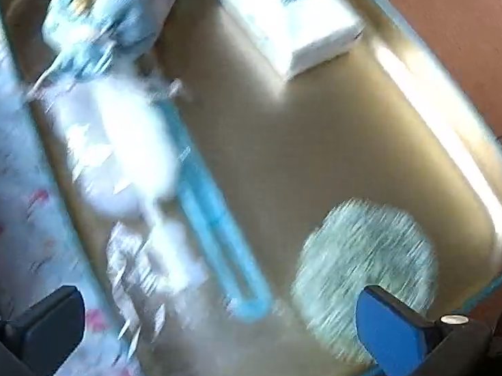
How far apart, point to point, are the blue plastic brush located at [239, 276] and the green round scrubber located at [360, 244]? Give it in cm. 5.7 cm
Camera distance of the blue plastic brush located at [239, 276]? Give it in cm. 21.9 cm from the camera.
